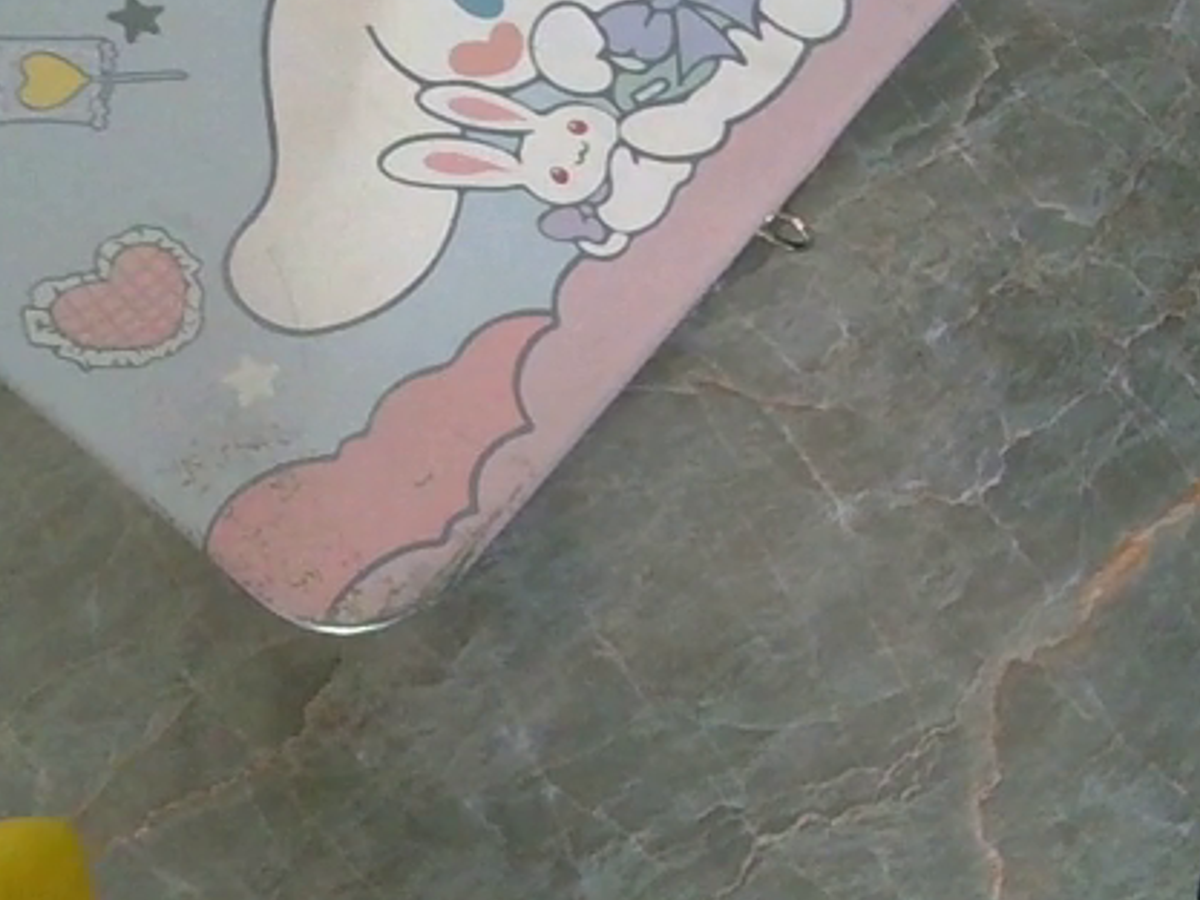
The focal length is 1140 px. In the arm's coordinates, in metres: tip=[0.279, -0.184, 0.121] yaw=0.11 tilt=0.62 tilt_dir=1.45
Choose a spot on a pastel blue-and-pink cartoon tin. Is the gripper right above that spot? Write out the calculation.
Pastel blue-and-pink cartoon tin: at (297, 24)
Where the gripper would land: (552, 717)
Offset right in the picture ≈ -0.035 m
Offset up in the picture ≈ 0.090 m
Picture right, in the arm's axes = (cos(yaw), sin(yaw)) = (cos(0.11), sin(0.11)) = (0.994, 0.110)
Picture up, in the arm's axes = (-sin(yaw), cos(yaw)) = (-0.110, 0.994)
Move = offset right · picture right + offset up · picture up = -0.035 · (0.994, 0.110) + 0.090 · (-0.110, 0.994) = (-0.045, 0.086) m
New position = tip + move = (0.279, -0.184) + (-0.045, 0.086) = (0.234, -0.098) m
Length of the move = √((-0.045)² + 0.086²) = 0.097 m
Lined up (within 0.02 m)? 0.097 ≥ 0.02, so no
